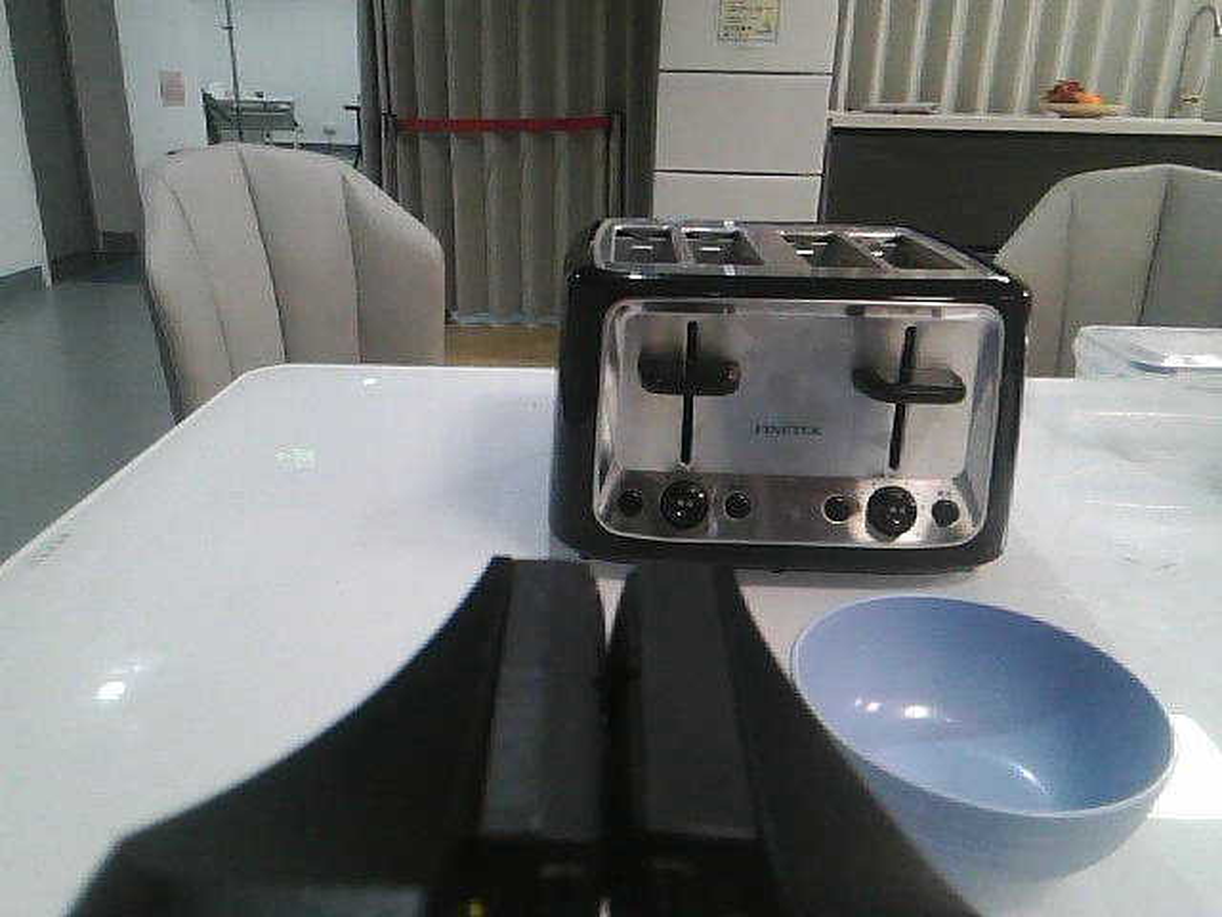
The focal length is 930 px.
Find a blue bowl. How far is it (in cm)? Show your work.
Pixel: (1007, 744)
Endpoints: (895, 597), (1103, 856)
Span in the image = √((1103 - 895)² + (856 - 597)²) = 332 px
Physical span ≈ 13.0 cm
Depth = focal length · physical span / span in the image = 930 · 13.0 / 332 = 36.4 cm
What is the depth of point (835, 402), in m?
0.504
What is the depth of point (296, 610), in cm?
49.5
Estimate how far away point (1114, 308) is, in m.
1.664
